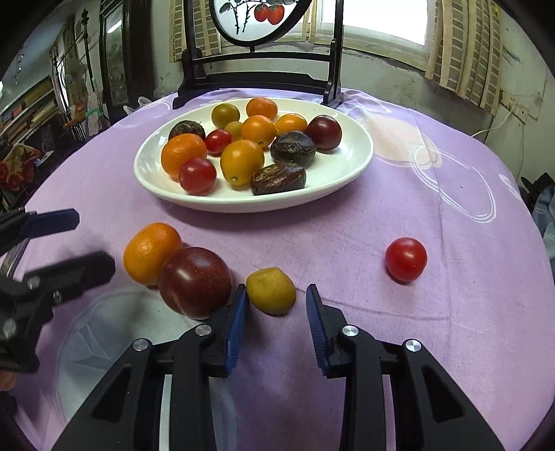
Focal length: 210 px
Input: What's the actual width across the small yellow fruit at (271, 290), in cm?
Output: ~2.5 cm
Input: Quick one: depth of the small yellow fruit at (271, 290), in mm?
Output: ~107 mm
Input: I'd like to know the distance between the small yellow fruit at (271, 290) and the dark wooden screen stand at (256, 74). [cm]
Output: ~43.6 cm
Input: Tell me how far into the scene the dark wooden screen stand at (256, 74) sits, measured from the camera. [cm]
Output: ~34.8 cm
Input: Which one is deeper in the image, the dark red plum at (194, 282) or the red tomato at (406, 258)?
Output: the red tomato
